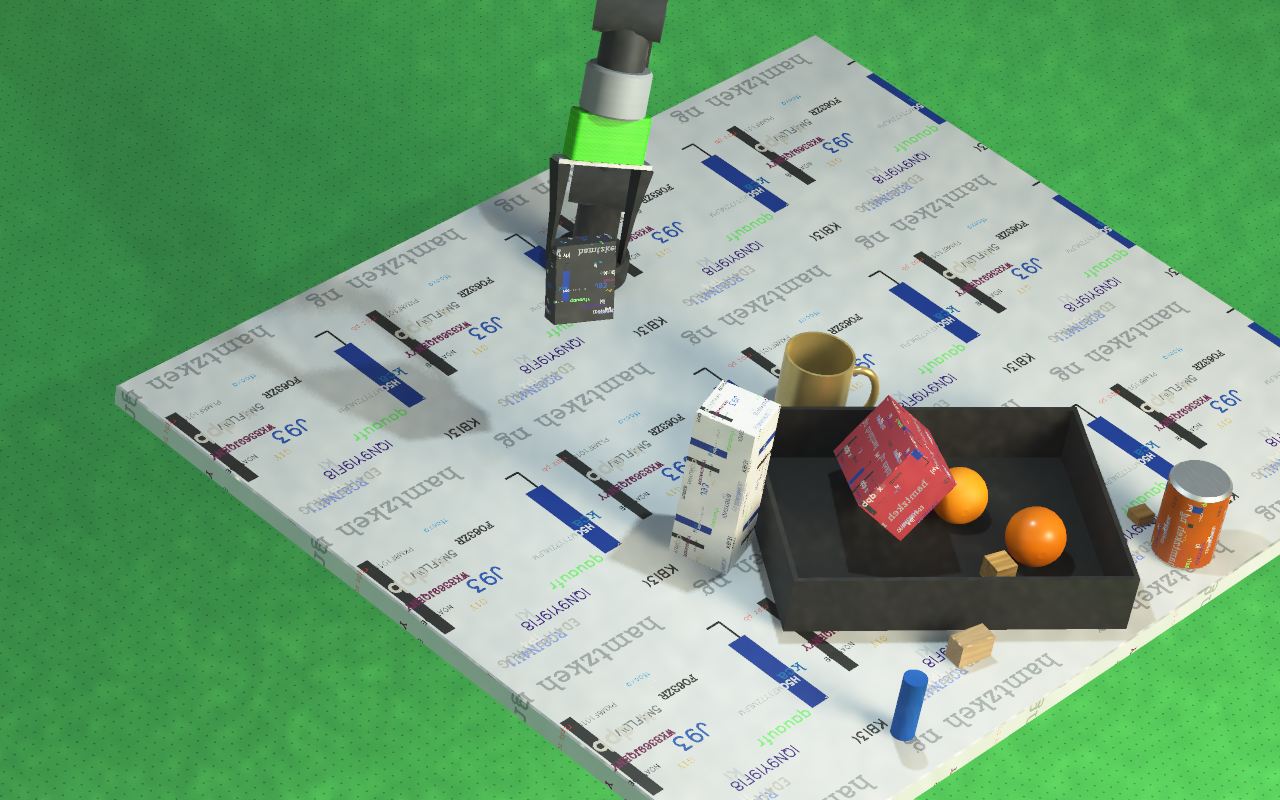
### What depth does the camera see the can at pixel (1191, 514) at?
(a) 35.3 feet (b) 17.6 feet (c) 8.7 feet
(b) 17.6 feet

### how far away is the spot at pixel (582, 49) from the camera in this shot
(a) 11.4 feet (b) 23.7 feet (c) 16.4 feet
(b) 23.7 feet

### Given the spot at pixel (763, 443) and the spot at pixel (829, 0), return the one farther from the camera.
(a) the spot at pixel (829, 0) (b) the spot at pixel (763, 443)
(a) the spot at pixel (829, 0)

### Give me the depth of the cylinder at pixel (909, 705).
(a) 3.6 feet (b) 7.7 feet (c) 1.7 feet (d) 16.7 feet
(d) 16.7 feet

